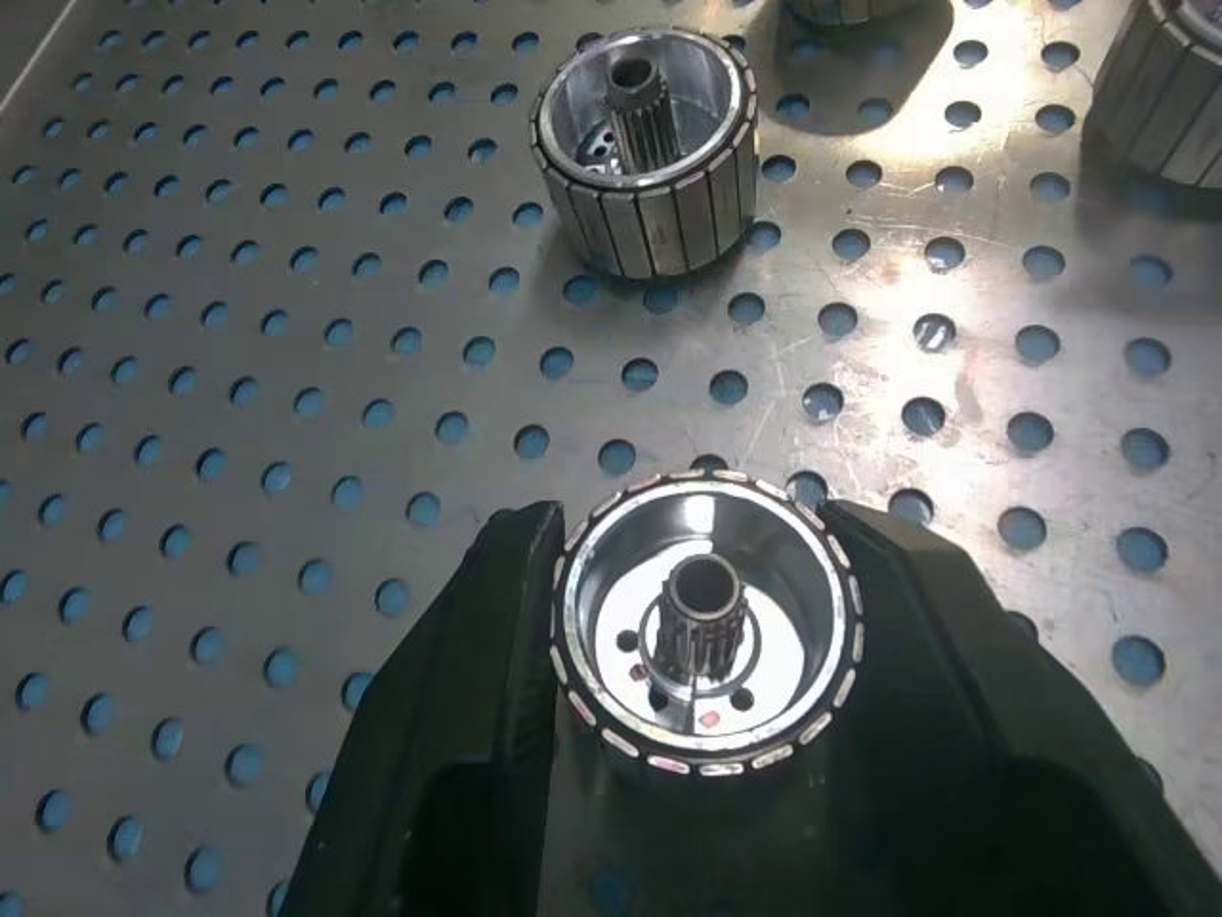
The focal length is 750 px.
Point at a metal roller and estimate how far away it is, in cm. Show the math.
Position in the image: (642, 123)
Opposite edges: (533, 153), (757, 153)
Size in the image = 757 − 533 = 224 px
Real size ≈ 3.6 cm
Distance from the camera = focal length × real size / size in the image = 750 × 3.6 / 224 = 12.1 cm
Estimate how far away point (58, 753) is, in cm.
12.2
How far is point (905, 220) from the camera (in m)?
0.130
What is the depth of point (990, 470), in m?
0.110
